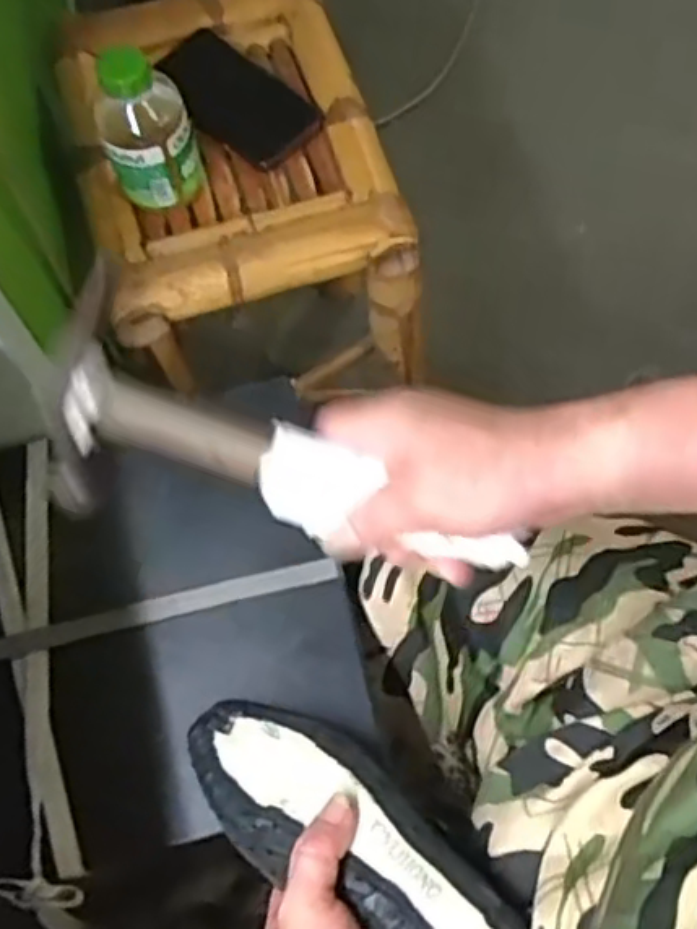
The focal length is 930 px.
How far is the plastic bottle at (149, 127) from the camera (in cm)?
73.5
